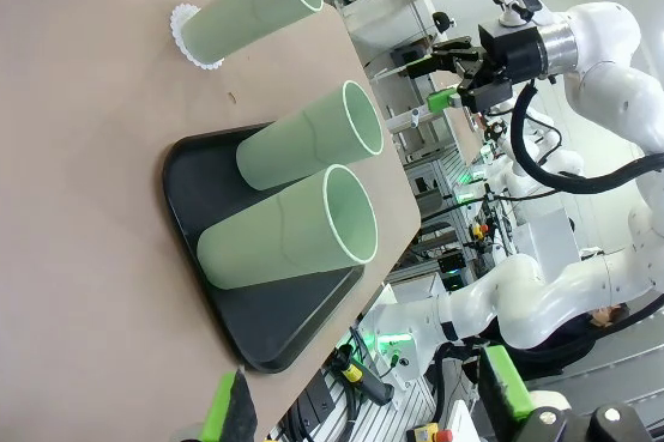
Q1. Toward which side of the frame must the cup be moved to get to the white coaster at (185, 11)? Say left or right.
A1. Left.

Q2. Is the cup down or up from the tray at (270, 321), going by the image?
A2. Up.

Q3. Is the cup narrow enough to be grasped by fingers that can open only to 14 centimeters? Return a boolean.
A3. True

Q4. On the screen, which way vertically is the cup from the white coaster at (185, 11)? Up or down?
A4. Down.

